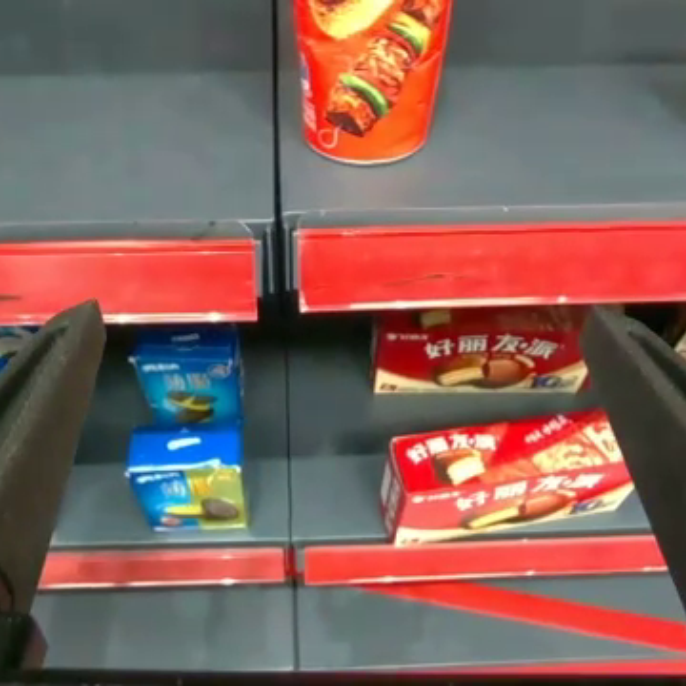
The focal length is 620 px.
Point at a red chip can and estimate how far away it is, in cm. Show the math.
Location: (370, 40)
Endpoints: (302, 81), (439, 81)
Apparent span = 439 − 302 = 137 px
Actual span ≈ 6.5 cm
Distance from the camera = focal length × actual span ÷ apparent span = 620 × 6.5 ÷ 137 = 29.4 cm
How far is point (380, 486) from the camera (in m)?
0.657
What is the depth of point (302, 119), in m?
0.346
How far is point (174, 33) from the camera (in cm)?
41.3
